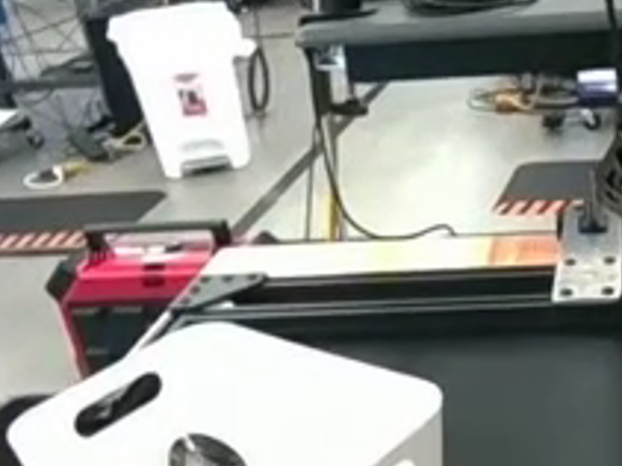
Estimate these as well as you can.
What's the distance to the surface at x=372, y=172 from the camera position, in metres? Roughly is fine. 3.63 m
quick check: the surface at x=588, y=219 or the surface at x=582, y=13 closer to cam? The surface at x=588, y=219
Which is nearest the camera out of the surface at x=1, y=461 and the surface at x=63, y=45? The surface at x=1, y=461
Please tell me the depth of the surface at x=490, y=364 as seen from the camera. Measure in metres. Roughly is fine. 0.63 m
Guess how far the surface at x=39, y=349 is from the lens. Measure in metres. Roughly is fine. 2.81 m
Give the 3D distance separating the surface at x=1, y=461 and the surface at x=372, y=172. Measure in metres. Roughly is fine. 3.04 m
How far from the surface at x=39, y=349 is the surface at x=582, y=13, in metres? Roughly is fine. 2.15 m
